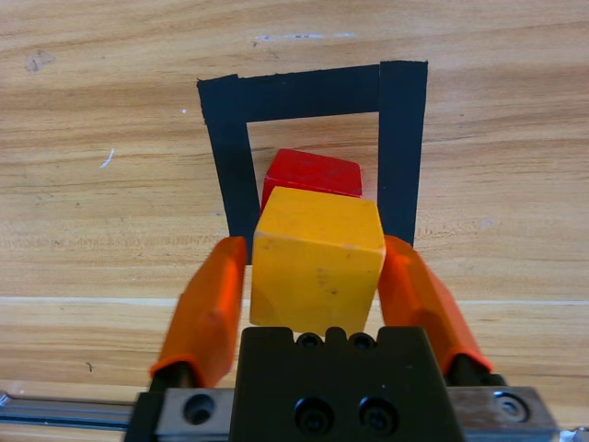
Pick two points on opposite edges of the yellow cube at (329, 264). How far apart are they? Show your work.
Real size ~ 4.0 cm
Opposite edges: (253, 253), (379, 272)
Size in pixels = sqrt((379 - 253)**2 + (272 - 253)**2) = 127 px
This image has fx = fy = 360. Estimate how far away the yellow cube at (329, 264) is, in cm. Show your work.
Depth = focal length * real size / size in pixels = 360 * 4.0 / 127 = 11.3 cm
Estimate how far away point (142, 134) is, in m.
0.183
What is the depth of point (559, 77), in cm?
14.8
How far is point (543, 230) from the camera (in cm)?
18.1
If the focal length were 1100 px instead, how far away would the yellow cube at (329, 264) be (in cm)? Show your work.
Depth = focal length * real size / size in pixels = 1100 * 4.0 / 127 = 34.6 cm
